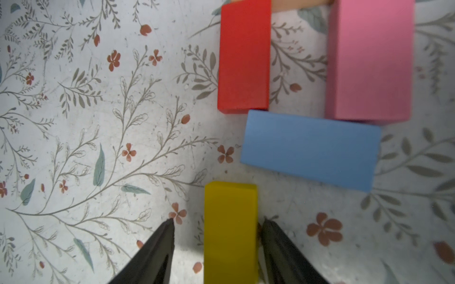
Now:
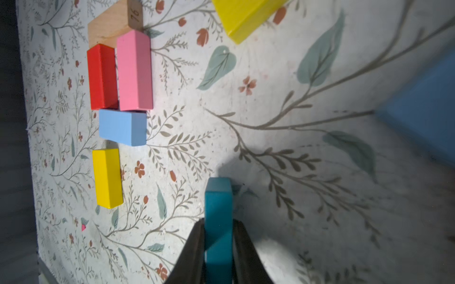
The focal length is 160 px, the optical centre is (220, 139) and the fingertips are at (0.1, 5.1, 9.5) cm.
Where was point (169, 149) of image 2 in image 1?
[435, 201]
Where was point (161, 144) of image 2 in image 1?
[406, 189]
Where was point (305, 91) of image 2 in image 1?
out of view
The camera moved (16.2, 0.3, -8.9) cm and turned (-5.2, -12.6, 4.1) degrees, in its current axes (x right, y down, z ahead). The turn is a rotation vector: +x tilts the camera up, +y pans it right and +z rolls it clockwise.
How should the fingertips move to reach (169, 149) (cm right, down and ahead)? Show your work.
In image 1: (435, 201)
Lens distortion: small
With the camera's turn undone = (435, 201) rotated by (5.2, 12.6, -4.1) degrees = (572, 186)
Shift in x = 572 - 169 = 403 px
Pixels from centre = 572 - 220 = 352 px
Depth = (focal length * move right - pixels from centre * move ahead) / shift = (160 * 16.2 - 352 * (-8.9)) / 403 = (2592 - (-3132.8)) / 403 = 5724.8 / 403 = 14.2 cm
Right of the camera = (x - centre x) * depth / focal length = (169 - 220) * 14.2 / 160 = -4.5 cm
Down from the camera = (y - centre y) * depth / focal length = (149 - 139) * 14.2 / 160 = 0.9 cm
From the fingertips = (right, down, depth) - fingertips = (-4.5, 0.9, 14.2) - (0.1, 5.1, 9.5) = (-4.6, -4.2, 4.7) cm
Would closing now pinch that exact spot? no
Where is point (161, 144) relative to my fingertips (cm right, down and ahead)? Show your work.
In image 1: (406, 189)
Lens distortion: small
With the camera's turn undone = (406, 189) rotated by (5.2, 12.6, -4.1) degrees = (516, 170)
Shift in x = 516 - 161 = 355 px
Pixels from centre = 516 - 220 = 296 px
Depth = (focal length * move right - pixels from centre * move ahead) / shift = (160 * 16.2 - 296 * (-8.9)) / 355 = (2592 - (-2634.4)) / 355 = 5226.4 / 355 = 14.7 cm
Right of the camera = (x - centre x) * depth / focal length = (161 - 220) * 14.7 / 160 = -5.4 cm
Down from the camera = (y - centre y) * depth / focal length = (144 - 139) * 14.7 / 160 = 0.5 cm
From the fingertips = (right, down, depth) - fingertips = (-5.4, 0.5, 14.7) - (0.1, 5.1, 9.5) = (-5.5, -4.6, 5.2) cm
Would closing now pinch that exact spot? no
